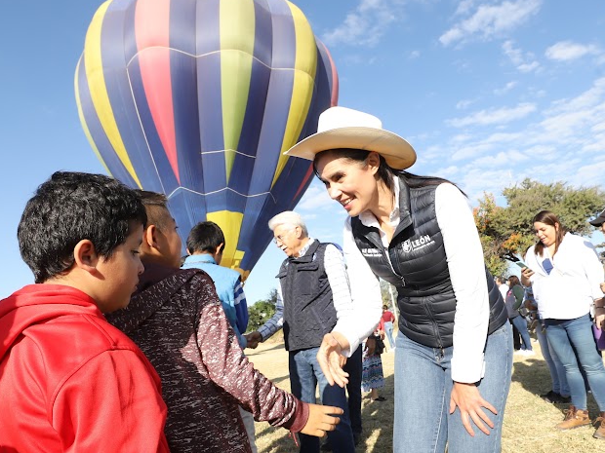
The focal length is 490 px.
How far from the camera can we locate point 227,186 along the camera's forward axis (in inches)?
530

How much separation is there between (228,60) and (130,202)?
1277cm

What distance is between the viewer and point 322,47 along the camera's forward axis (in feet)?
54.4

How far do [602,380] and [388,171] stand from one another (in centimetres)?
353

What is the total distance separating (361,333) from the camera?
232cm

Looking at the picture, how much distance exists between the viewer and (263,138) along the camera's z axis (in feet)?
45.7

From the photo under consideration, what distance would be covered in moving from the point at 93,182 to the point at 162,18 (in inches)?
541

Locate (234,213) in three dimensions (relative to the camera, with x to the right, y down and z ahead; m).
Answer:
(-1.88, -0.36, 13.67)

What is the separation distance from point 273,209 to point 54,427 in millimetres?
13632

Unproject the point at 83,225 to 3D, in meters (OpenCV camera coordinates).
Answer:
(-0.56, 0.00, 1.26)

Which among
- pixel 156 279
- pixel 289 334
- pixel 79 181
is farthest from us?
pixel 289 334

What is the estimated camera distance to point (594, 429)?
15.5 ft

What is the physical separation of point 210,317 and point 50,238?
0.62 metres

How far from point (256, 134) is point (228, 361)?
497 inches

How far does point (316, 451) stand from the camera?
3908 mm

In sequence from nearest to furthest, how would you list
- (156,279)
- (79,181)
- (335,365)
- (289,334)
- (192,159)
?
(79,181)
(156,279)
(335,365)
(289,334)
(192,159)

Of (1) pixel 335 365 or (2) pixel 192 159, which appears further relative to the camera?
(2) pixel 192 159

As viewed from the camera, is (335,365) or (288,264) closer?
(335,365)

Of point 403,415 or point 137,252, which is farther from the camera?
point 403,415

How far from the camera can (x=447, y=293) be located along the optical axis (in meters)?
2.17

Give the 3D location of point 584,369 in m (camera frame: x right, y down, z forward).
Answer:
(2.61, 1.33, 4.63)

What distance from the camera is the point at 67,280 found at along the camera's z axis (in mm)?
1266

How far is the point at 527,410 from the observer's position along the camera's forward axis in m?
5.65
